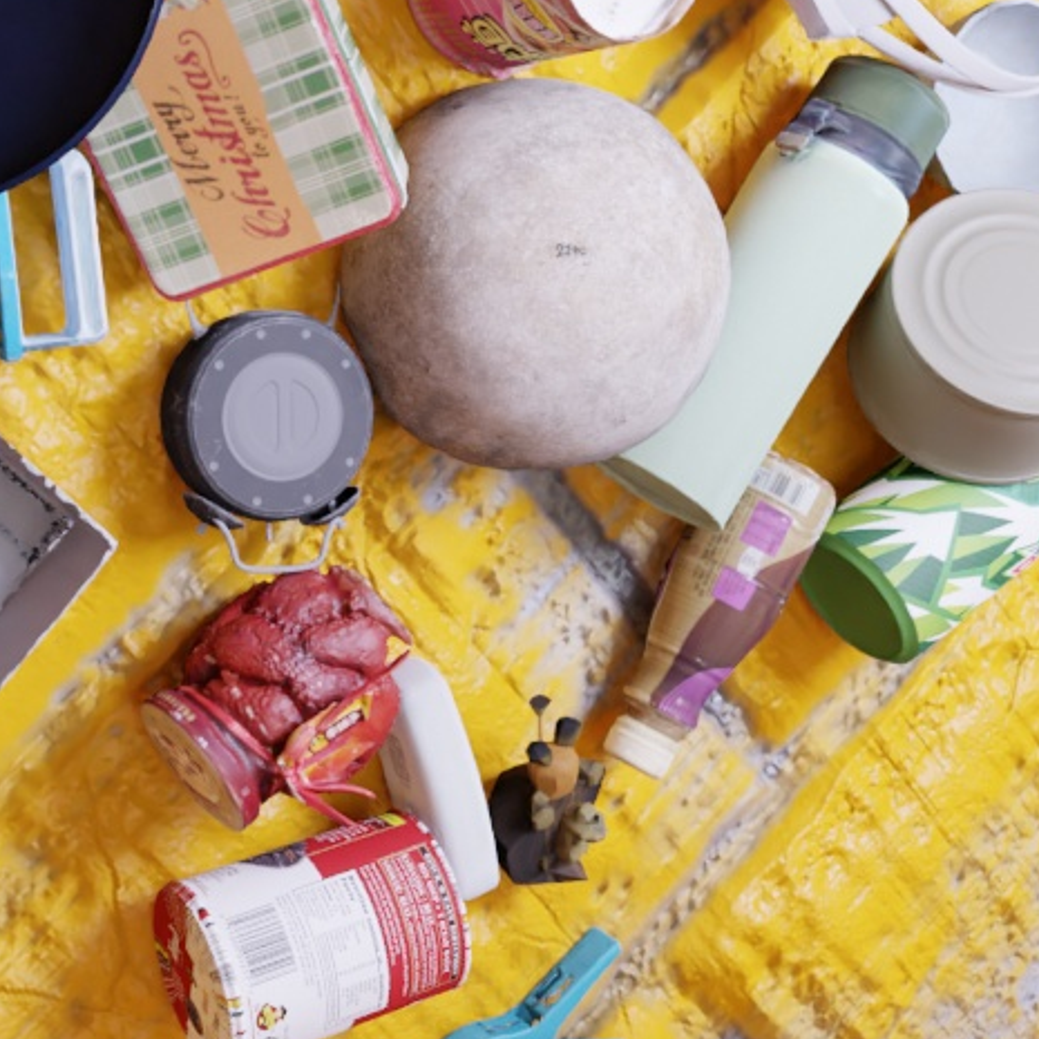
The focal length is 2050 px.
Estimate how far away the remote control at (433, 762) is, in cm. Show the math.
Edges: (403, 658), (470, 901)
Physical size parallel to the image plane ≈ 11.6 cm
Apparent size = √((470 − 403)² + (901 − 658)²) = 252 px
Distance from the camera = focal length × physical size ÷ apparent size = 2050 × 11.6 ÷ 252 = 94.4 cm
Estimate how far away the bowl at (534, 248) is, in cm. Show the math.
Edges: (339, 273), (729, 273)
Physical size parallel to the image plane ≈ 16.9 cm
Apparent size = 729 − 339 = 390 px
Distance from the camera = focal length × physical size ÷ apparent size = 2050 × 16.9 ÷ 390 = 88.8 cm
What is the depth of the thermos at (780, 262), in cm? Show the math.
Edges: (909, 71), (648, 502)
Physical size parallel to the image plane ≈ 23.9 cm
Apparent size = √((909 − 648)² + (502 − 71)²) = 504 px
Distance from the camera = focal length × physical size ÷ apparent size = 2050 × 23.9 ÷ 504 = 97.2 cm
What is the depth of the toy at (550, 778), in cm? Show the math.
Edges: (545, 696), (545, 883)
Physical size parallel to the image plane ≈ 8.9 cm
Apparent size = 883 − 696 = 187 px
Distance from the camera = focal length × physical size ÷ apparent size = 2050 × 8.9 ÷ 187 = 97.6 cm
